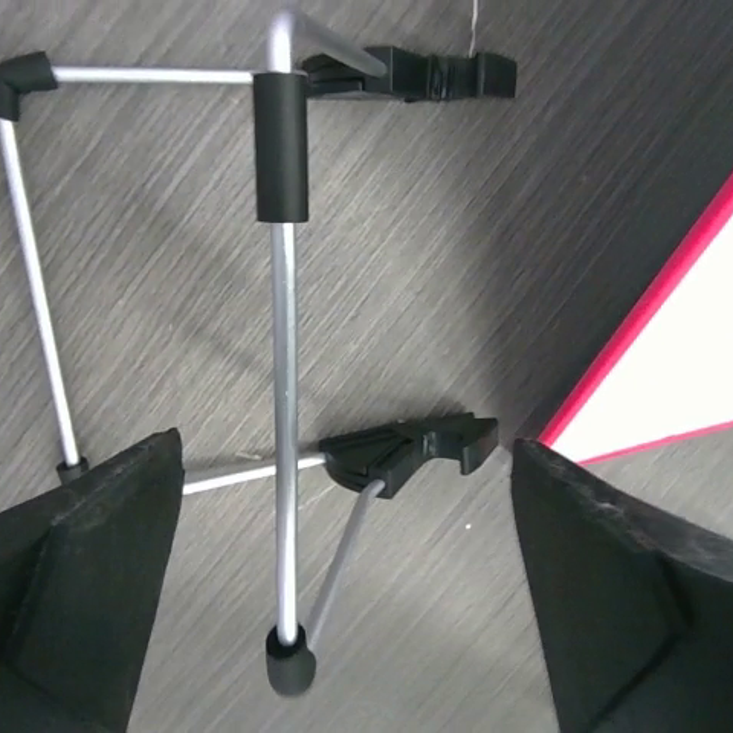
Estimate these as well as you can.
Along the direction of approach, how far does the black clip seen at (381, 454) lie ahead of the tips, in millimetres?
63 millimetres along the approach axis.
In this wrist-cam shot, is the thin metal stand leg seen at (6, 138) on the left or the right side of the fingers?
Left!
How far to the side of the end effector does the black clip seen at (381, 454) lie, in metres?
0.013 metres to the right.
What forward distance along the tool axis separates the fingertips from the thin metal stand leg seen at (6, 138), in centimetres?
Around 10.1 centimetres to go.
